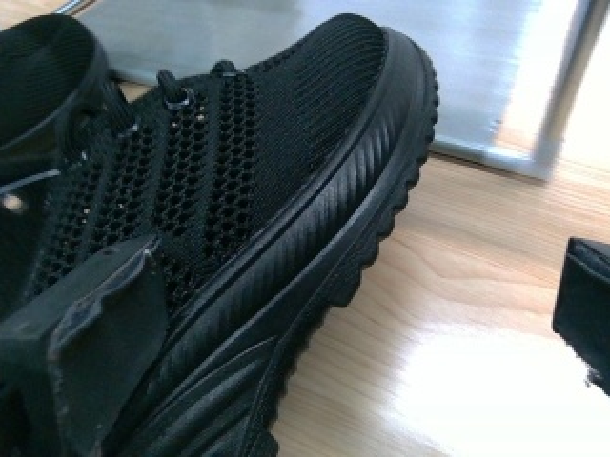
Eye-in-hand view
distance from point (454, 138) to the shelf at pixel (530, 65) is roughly 9.1 cm
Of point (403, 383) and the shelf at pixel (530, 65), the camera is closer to point (403, 383).
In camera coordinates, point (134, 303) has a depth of 7.8 cm.
